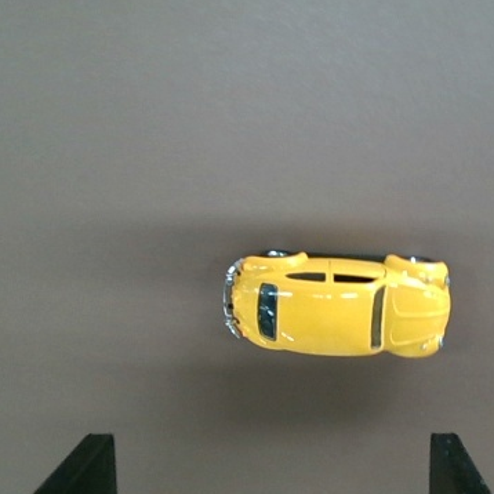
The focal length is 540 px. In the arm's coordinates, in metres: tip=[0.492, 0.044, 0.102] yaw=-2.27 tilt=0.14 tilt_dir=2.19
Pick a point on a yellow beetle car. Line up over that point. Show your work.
Yellow beetle car: at (295, 302)
Going straight down, the gripper lands at: (291, 338)
Error right in the image ≈ 0.001 m
Error up in the image ≈ 0.017 m
Image right, in the arm's axes = (cos(yaw), sin(yaw)) = (cos(-2.27), sin(-2.27)) = (-0.644, -0.765)
Image up, in the arm's axes = (-sin(yaw), cos(yaw)) = (0.765, -0.644)
Move = error right × image right + error up × image up = 0.001 × (-0.644, -0.765) + 0.017 × (0.765, -0.644) = (0.012, -0.012) m
Target = tip + move = (0.492, 0.044) + (0.012, -0.012) = (0.504, 0.032) m
Distance to move = √(0.012² + (-0.012)²) = 0.017 m
Lined up to begin with (within 0.02 m)? 0.017 < 0.02, so yes
